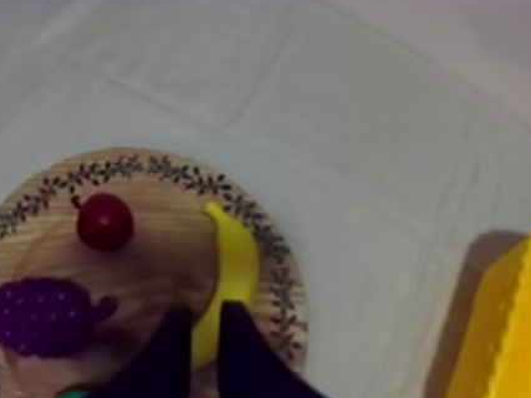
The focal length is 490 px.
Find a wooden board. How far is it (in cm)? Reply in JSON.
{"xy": [159, 274], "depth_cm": 40.4}
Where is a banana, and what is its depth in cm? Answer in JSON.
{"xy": [238, 279], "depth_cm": 37.2}
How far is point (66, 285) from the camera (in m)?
0.36
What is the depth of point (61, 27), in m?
0.46
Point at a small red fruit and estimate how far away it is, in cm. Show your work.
Pixel: (103, 220)
Edges: (105, 193), (105, 250)
Size in the image = 250 − 193 = 57 px
Real size ≈ 4.6 cm
Distance from the camera = focal length × real size ÷ size in the image = 490 × 4.6 ÷ 57 = 39.5 cm
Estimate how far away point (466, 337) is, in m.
0.39
